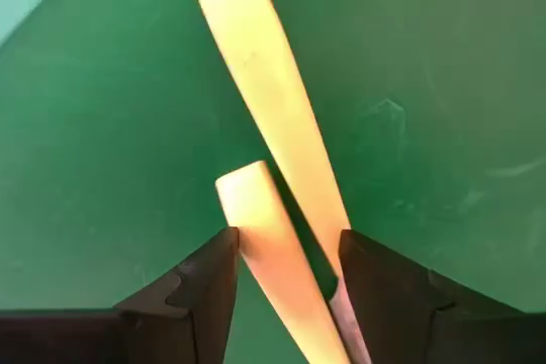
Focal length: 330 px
Input: How far off is the shorter handle from whoever took this picture? Answer in centimeters. Reply in plain English.
Output: Its depth is about 9.8 centimetres.
Input: How far off is the cream handles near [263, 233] from whoever took this picture? Answer in centimeters. Reply in plain English.
Output: Its depth is about 9.8 centimetres.
Input: How should I move — left/right, up/down — so the gripper aims at the shorter handle? Answer in centimeters. Reply in plain English.
Output: Needs 1.6 centimetres left and 1.2 centimetres up to point at the shorter handle.
